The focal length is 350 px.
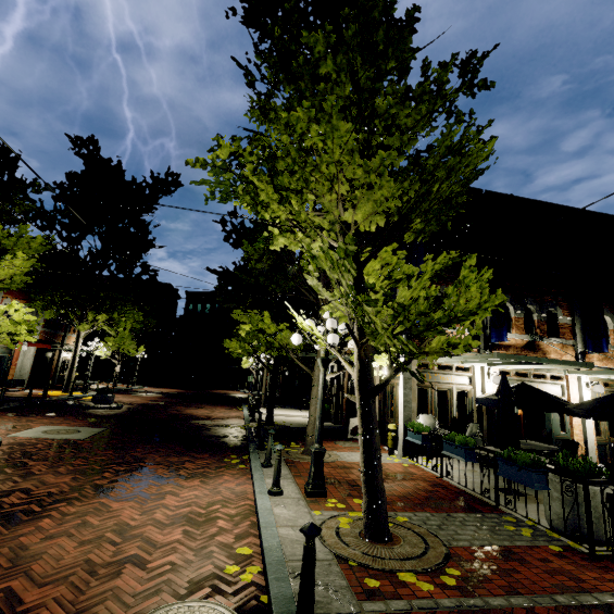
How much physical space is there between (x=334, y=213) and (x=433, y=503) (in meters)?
5.99

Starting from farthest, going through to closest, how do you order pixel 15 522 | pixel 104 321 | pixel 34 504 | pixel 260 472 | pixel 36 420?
pixel 104 321 > pixel 36 420 > pixel 260 472 > pixel 34 504 > pixel 15 522

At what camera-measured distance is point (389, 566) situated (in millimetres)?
4435

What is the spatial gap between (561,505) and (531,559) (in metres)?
1.27

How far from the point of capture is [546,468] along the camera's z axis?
604 centimetres

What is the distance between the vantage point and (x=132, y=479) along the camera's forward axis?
24.4 feet

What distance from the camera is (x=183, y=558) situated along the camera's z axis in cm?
458

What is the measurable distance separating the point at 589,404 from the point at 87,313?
2568 centimetres

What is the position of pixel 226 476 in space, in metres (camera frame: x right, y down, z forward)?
(-1.83, 3.83, 8.17)

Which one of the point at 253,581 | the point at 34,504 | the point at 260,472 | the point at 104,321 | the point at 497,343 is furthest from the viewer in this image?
the point at 104,321

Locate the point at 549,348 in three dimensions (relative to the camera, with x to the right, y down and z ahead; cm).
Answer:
(906, 148, 1295)

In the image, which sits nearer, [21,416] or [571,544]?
[571,544]

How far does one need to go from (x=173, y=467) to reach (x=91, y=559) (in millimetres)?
4242

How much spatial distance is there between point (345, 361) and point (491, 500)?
4397mm

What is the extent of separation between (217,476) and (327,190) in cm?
677

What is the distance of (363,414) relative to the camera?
212 inches

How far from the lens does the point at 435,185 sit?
16.8 ft

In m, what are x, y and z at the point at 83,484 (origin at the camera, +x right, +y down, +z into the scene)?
(-4.33, 3.39, 6.96)

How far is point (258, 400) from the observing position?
20783mm

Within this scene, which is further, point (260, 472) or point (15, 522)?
point (260, 472)

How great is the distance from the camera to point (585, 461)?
5881 mm

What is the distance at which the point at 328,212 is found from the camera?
519 cm

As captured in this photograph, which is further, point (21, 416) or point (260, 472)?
point (21, 416)
